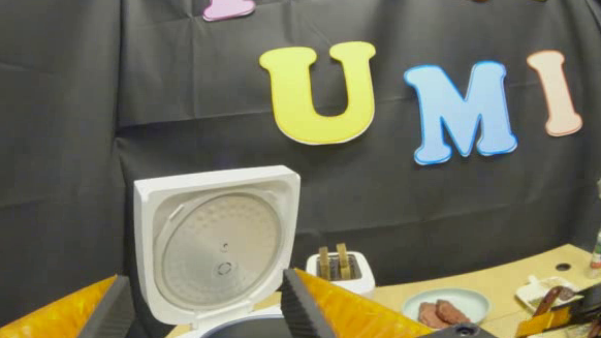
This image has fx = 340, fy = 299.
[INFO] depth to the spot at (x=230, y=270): 497 millimeters
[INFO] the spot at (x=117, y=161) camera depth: 1054 millimeters
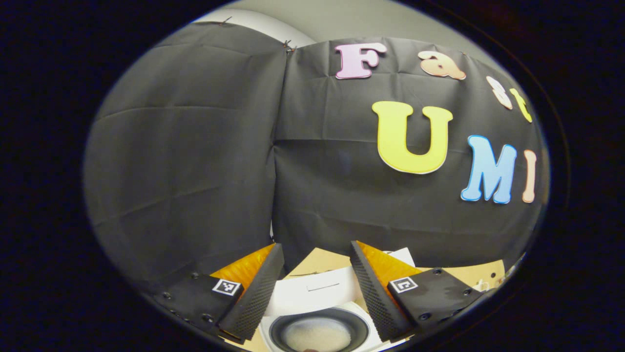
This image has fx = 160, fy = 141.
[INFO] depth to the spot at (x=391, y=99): 543 millimeters
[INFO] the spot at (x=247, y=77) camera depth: 625 millimeters
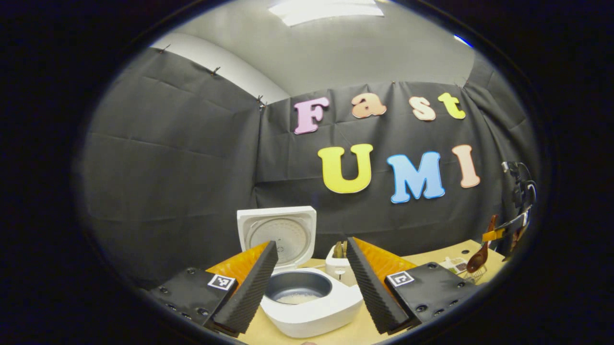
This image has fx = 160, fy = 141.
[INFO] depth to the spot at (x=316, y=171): 1013 millimeters
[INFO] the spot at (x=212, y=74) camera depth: 774 millimeters
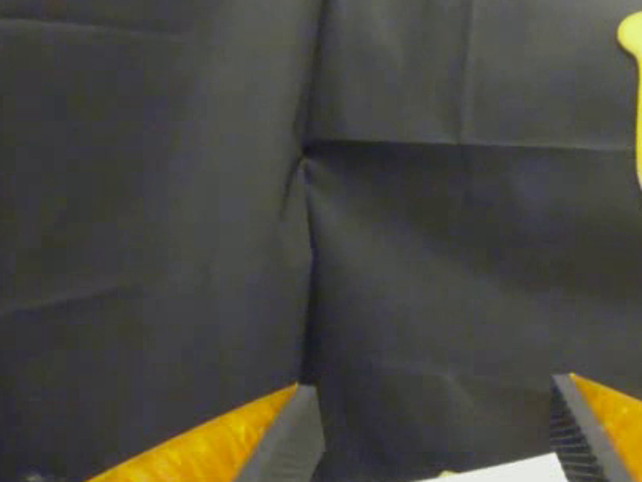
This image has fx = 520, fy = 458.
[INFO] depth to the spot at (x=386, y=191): 818 millimeters
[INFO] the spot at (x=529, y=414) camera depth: 699 millimeters
